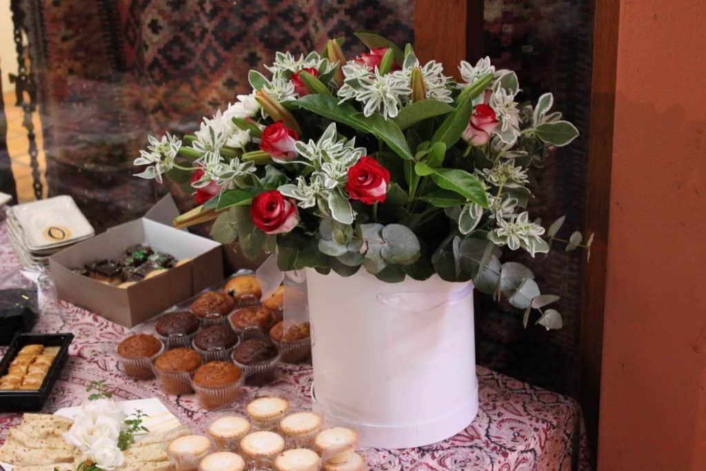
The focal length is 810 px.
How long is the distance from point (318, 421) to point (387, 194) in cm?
43

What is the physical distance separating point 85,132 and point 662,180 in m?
1.88

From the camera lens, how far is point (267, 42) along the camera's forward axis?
195cm

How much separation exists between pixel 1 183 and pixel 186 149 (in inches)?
66.7

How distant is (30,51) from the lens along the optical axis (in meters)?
2.57

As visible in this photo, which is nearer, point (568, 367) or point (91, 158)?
point (568, 367)

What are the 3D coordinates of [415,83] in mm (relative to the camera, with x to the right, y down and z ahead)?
(91, -223, 1190)

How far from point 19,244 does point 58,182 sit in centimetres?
45

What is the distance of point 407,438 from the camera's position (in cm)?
138

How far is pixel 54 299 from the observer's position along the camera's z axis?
2.02m

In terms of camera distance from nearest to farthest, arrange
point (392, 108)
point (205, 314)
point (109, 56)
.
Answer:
point (392, 108)
point (205, 314)
point (109, 56)

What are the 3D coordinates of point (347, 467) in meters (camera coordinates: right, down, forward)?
(-0.01, 0.37, 1.31)

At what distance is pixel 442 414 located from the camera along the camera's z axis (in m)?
1.39

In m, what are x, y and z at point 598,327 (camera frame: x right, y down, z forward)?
(0.45, 0.17, 1.50)

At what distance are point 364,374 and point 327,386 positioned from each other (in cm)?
9

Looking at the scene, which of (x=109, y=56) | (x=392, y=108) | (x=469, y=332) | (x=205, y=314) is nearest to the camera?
(x=392, y=108)

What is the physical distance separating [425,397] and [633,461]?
40 centimetres

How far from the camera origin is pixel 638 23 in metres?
1.20

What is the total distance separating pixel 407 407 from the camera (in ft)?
4.46

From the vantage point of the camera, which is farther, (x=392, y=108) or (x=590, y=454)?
(x=590, y=454)

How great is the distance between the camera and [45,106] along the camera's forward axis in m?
2.62

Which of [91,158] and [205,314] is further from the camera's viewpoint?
[91,158]

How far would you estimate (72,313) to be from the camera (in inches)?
78.2
